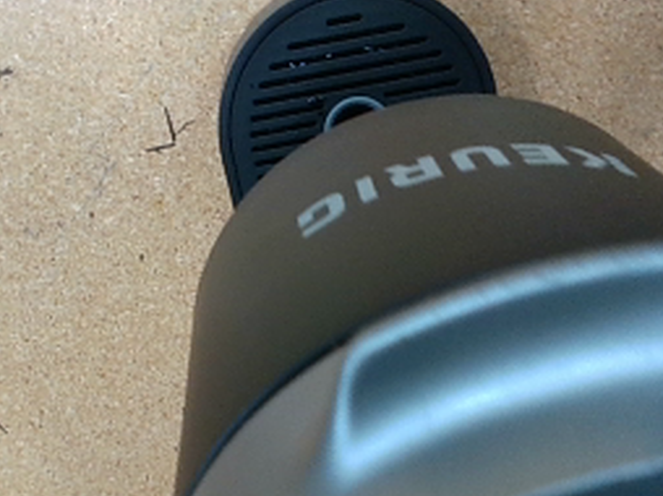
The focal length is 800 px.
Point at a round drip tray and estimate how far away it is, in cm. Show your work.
Position in the image: (353, 77)
Endpoints: (219, 117), (454, 15)
Size in pixels = √((454 - 219)² + (117 - 15)²) = 256 px
Physical size ≈ 10.3 cm
Distance = focal length · physical size / size in pixels = 800 · 10.3 / 256 = 32.2 cm
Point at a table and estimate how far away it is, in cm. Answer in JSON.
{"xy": [24, 275], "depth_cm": 39.6}
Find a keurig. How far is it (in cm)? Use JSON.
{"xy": [429, 301], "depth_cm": 10.4}
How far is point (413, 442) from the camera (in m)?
0.109
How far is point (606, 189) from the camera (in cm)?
12.2
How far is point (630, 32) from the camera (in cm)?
35.6
